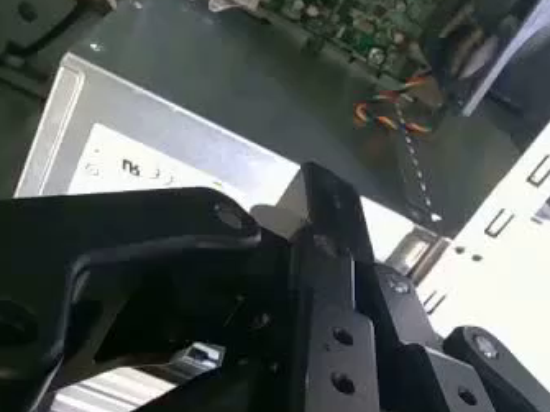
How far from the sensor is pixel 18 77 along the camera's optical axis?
36.9 centimetres

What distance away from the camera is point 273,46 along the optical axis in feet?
1.038

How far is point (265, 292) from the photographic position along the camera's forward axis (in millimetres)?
110

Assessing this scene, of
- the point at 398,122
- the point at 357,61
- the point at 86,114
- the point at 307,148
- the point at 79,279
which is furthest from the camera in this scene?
the point at 357,61

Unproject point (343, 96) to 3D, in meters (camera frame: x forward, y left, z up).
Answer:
(0.310, -0.033, 0.052)

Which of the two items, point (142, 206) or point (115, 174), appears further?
point (115, 174)

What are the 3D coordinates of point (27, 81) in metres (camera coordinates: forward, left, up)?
(0.370, 0.139, 0.070)

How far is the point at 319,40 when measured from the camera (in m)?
0.343

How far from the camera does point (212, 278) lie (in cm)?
10.7

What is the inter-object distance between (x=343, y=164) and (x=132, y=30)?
93 millimetres

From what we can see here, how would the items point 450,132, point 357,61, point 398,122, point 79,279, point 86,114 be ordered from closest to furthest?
point 79,279
point 86,114
point 450,132
point 398,122
point 357,61

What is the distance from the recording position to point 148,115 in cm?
21.3

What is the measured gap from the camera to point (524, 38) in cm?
19.5

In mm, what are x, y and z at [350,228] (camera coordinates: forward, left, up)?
(133, -16, -5)

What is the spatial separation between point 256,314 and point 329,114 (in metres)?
0.179

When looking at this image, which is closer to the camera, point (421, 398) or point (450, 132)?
point (421, 398)

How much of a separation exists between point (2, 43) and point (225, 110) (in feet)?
0.640

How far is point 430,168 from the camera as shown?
0.885 feet

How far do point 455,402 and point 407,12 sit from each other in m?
0.279

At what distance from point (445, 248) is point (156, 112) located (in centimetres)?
10.6

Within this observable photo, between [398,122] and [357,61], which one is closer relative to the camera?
[398,122]

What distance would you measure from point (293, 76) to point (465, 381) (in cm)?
21.8

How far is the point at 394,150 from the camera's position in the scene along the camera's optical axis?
28.0 cm
